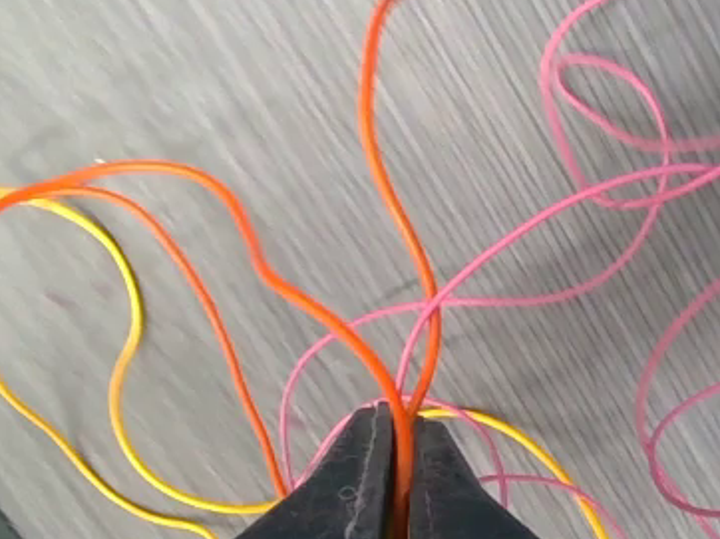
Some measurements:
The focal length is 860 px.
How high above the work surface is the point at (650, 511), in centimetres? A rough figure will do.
About 0 centimeters.

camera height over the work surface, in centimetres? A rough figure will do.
About 18 centimeters.

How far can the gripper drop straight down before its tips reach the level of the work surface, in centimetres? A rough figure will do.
About 6 centimeters.

